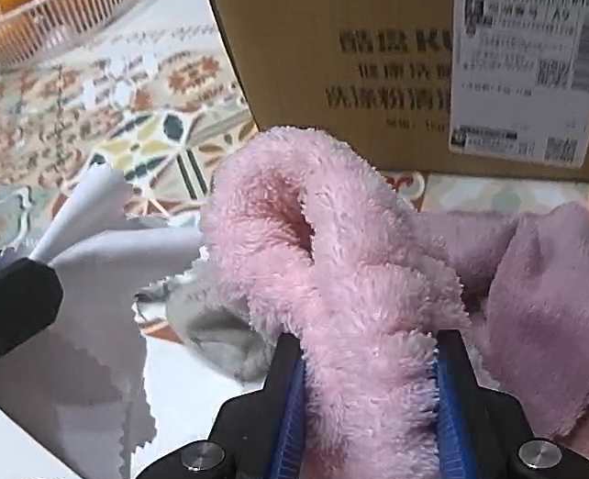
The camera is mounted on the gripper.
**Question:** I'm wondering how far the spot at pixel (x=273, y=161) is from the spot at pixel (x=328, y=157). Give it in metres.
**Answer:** Going straight from the spot at pixel (x=328, y=157) to the spot at pixel (x=273, y=161) covers 0.012 m.

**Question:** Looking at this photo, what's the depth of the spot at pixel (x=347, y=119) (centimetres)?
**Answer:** The distance from the camera to the spot at pixel (x=347, y=119) is 29.8 cm.

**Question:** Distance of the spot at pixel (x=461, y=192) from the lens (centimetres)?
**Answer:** Along the camera's viewing axis, the spot at pixel (x=461, y=192) is 29.7 cm out.

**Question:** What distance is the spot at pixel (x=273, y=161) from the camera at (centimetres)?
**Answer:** The spot at pixel (x=273, y=161) sits 11.9 cm from the camera.

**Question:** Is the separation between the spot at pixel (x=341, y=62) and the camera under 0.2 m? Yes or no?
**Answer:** no

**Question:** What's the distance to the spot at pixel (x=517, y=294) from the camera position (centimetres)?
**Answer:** The distance from the camera to the spot at pixel (x=517, y=294) is 20.6 cm.

